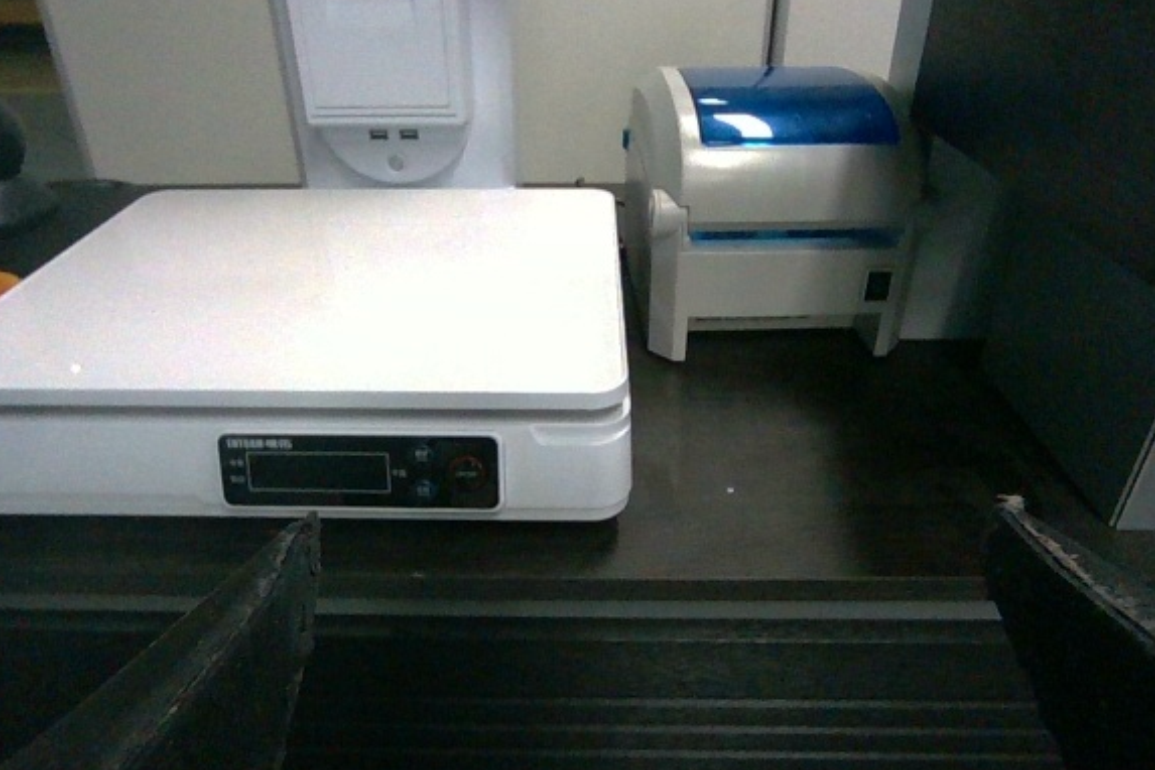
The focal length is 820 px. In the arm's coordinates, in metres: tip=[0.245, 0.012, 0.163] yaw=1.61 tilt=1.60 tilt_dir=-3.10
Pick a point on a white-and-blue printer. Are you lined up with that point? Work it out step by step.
White-and-blue printer: pixel (785, 202)
Going straight down, the gripper lands: below the picture
Error right in the picture ≈ 0.118 m
Error up in the picture ≈ 0.412 m
Picture right, in the arm's axes = (cos(yaw), sin(yaw)) = (cos(1.61), sin(1.61)) = (-0.039, 0.999)
Picture up, in the arm's axes = (-sin(yaw), cos(yaw)) = (-0.999, -0.039)
Move = error right × picture right + error up × picture up = 0.118 × (-0.039, 0.999) + 0.412 × (-0.999, -0.039) = (-0.416, 0.102) m
New position = tip + move = (0.245, 0.012) + (-0.416, 0.102) = (-0.171, 0.114) m
Distance to move = √((-0.416)² + 0.102²) = 0.428 m
Lined up (within 0.02 m)? 0.428 ≥ 0.02, so no
